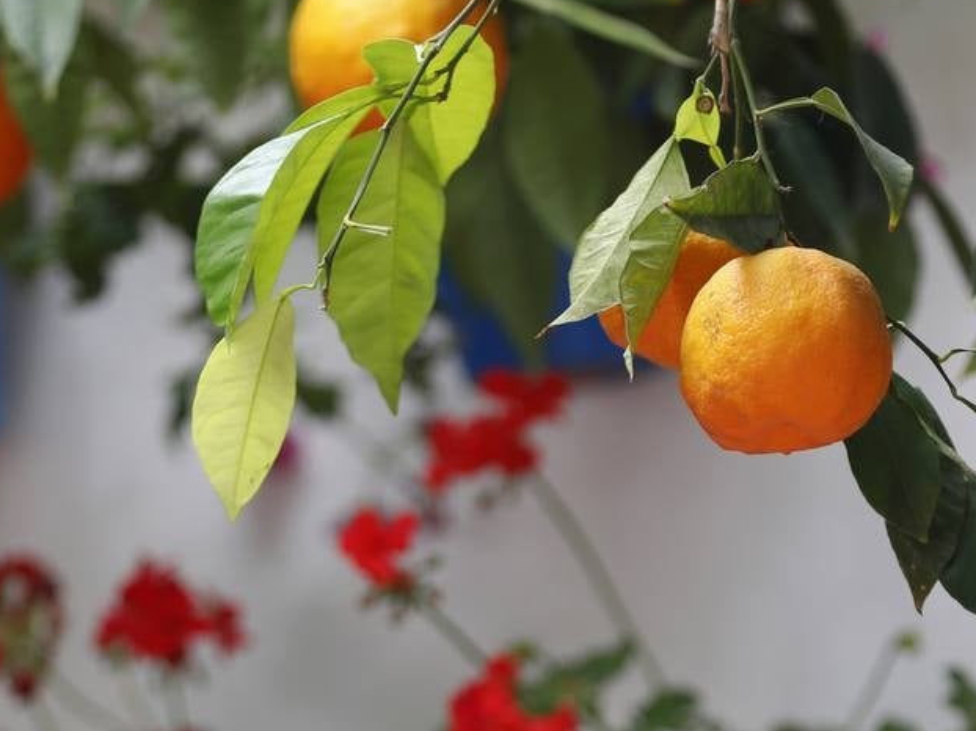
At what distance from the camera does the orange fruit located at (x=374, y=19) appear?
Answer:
114 cm
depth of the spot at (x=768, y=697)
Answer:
171 cm
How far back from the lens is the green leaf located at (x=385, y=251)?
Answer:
96 cm
